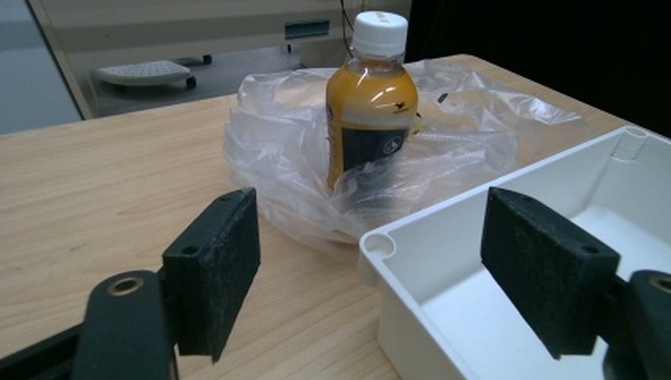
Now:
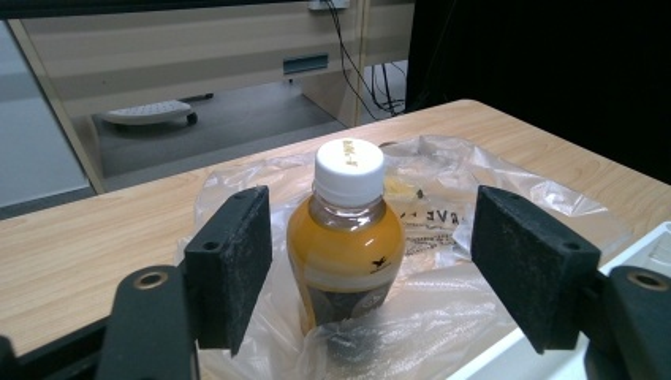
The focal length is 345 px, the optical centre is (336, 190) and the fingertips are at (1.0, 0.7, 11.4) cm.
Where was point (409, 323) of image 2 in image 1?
[419, 162]
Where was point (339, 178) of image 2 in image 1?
[376, 29]
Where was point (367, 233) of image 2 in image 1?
[391, 81]
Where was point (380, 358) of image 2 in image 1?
[397, 183]
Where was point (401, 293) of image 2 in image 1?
[413, 145]
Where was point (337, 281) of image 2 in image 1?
[368, 118]
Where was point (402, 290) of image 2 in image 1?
[414, 142]
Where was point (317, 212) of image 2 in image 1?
[353, 67]
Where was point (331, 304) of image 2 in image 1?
[359, 146]
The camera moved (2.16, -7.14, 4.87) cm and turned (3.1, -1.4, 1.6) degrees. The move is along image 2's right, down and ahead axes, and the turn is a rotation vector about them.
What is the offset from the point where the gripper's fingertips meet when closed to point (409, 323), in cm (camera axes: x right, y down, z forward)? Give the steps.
Same point in image 1: (419, 162)
Lens distortion: small
Without the rotation = (419, 162) rotated by (-3.1, 1.4, -1.6) degrees = (427, 178)
Shift in y = 178 - 323 = -145 px
Pixels from centre = 178 - 190 = -12 px
Depth = (focal length * move down - pixels from centre * move ahead) / shift = (345 * (-7.14) - (-12) * 4.87) / (-145) = (-2463.3 - (-58.44)) / (-145) = -2404.86 / (-145) = 16.6 cm
Right of the camera = (x - centre x) * depth / focal length = (409 - 336) * 16.6 / 345 = 3.5 cm
Down from the camera = (y - centre y) * depth / focal length = (323 - 190) * 16.6 / 345 = 6.4 cm
From the fingertips = (right, down, depth) - fingertips = (3.5, 6.4, 16.6) - (1.0, 0.7, 11.4) = (2.5, 5.7, 5.2) cm
Would closing now pinch that exact spot? no
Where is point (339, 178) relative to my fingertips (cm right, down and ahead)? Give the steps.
Same point in image 1: (376, 29)
Lens distortion: small
Without the rotation = (376, 29) rotated by (-3.1, 1.4, -1.6) degrees = (379, 50)
Shift in y = 50 - 178 = -128 px
Pixels from centre = 50 - 190 = -140 px
Depth = (focal length * move down - pixels from centre * move ahead) / shift = (345 * (-7.14) - (-140) * 4.87) / (-128) = (-2463.3 - (-681.8)) / (-128) = -1781.5 / (-128) = 13.9 cm
Right of the camera = (x - centre x) * depth / focal length = (339 - 336) * 13.9 / 345 = 0.1 cm
Down from the camera = (y - centre y) * depth / focal length = (178 - 190) * 13.9 / 345 = -0.5 cm
From the fingertips = (right, down, depth) - fingertips = (0.1, -0.5, 13.9) - (1.0, 0.7, 11.4) = (-0.9, -1.2, 2.5) cm
Would closing now pinch that exact spot? no
